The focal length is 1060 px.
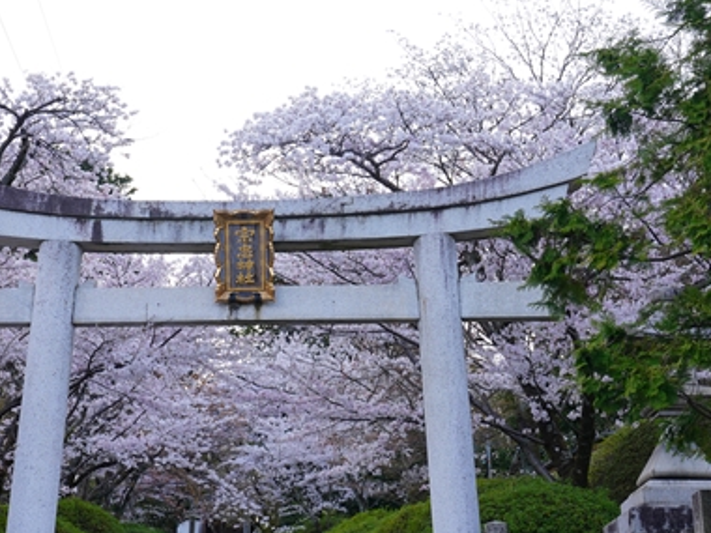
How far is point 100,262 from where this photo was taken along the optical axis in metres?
13.9

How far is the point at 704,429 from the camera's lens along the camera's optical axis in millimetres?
6760

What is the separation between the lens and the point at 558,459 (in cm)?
1352

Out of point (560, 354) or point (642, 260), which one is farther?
point (560, 354)

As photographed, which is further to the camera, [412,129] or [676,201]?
[412,129]

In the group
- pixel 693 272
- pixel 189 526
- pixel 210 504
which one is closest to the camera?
pixel 693 272

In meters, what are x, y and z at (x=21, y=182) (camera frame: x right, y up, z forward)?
(-4.36, 1.11, 13.58)

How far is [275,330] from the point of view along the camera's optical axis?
20.5 metres

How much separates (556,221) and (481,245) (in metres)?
7.33

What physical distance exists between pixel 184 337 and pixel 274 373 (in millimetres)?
1752

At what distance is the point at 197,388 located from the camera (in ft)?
70.0

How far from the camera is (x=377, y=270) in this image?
13863 millimetres

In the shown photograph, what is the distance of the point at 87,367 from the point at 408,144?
16.2 feet

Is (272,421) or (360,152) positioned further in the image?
(272,421)

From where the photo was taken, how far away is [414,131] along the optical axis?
13.8m

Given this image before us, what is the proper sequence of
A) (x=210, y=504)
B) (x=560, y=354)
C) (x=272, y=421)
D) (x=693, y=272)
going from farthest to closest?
(x=210, y=504) > (x=272, y=421) > (x=560, y=354) > (x=693, y=272)

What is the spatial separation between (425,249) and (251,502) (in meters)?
13.3

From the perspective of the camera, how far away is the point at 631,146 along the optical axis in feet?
44.8

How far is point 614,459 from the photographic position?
13990mm

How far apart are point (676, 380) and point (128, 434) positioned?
10.3 meters

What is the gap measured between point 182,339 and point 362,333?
7.87 ft

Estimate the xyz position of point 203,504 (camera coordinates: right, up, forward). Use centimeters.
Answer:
(-412, -644, 2829)

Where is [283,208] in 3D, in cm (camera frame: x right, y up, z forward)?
(-76, 61, 1121)
